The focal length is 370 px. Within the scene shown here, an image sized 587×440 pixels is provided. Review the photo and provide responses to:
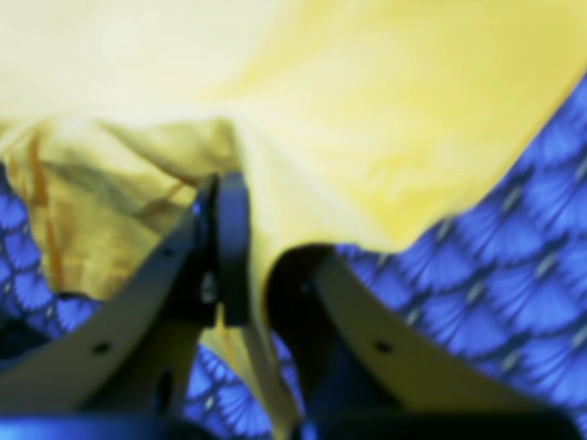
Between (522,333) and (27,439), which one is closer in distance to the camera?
(27,439)

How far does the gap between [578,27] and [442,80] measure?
5.8 cm

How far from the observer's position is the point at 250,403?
17.8cm

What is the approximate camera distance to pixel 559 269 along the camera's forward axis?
15.9 centimetres

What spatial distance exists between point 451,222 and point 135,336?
0.464 feet

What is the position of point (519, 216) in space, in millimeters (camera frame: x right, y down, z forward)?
(92, -1, 162)

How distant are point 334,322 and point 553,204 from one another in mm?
136

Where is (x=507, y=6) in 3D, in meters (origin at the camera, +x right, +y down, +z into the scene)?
(0.087, -0.088, 0.162)

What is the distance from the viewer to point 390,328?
0.215 ft

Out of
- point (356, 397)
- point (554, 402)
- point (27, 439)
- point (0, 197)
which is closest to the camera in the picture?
point (27, 439)

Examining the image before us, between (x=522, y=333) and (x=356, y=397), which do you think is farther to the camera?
(x=522, y=333)

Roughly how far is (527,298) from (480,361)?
0.105 feet

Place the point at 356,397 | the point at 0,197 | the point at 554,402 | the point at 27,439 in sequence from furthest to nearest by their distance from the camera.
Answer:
1. the point at 0,197
2. the point at 554,402
3. the point at 356,397
4. the point at 27,439

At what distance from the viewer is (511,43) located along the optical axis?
15.7 centimetres

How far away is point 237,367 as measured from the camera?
0.584 feet

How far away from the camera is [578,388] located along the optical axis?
0.510 ft

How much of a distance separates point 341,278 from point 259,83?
12.3 centimetres

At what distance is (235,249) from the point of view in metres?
0.089

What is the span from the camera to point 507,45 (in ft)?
0.517

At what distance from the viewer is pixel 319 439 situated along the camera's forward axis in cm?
3.9

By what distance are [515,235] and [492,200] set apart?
0.054 feet

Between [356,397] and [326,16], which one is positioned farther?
[326,16]

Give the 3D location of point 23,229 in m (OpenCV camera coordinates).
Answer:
(-0.176, 0.006, 0.217)
